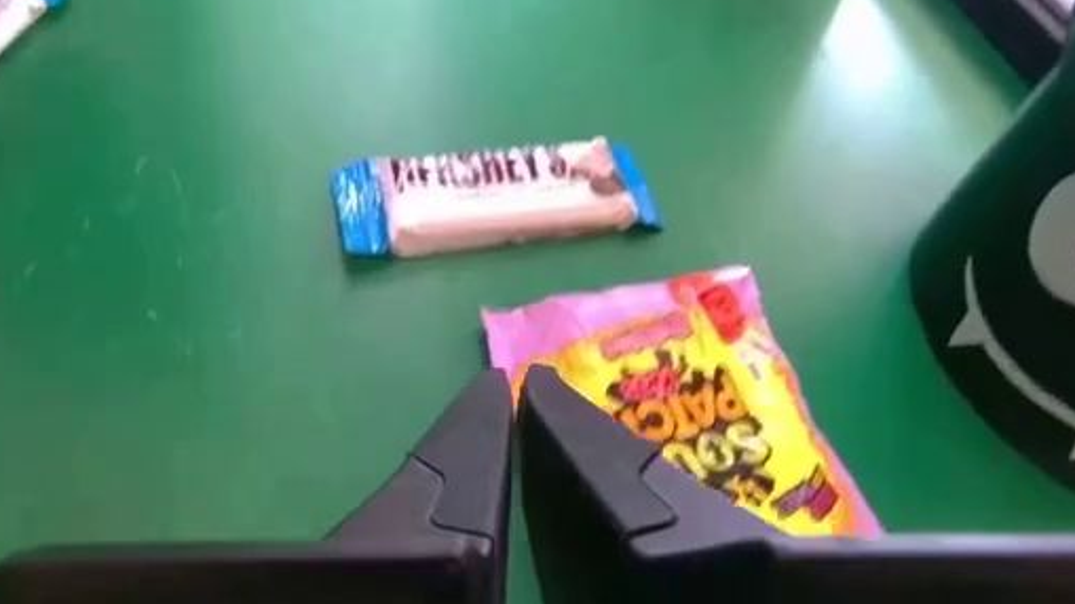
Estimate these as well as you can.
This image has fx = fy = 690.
Suppose the image is mirrored so that its left and right trade places. Is the yellow-and-pink packet located at [708, 417] then on the right or left side?
Answer: Left.
Scanning the image right to left, which of the yellow-and-pink packet located at [708, 417] or the white-and-blue bar would the arm reach last?
Answer: The white-and-blue bar.
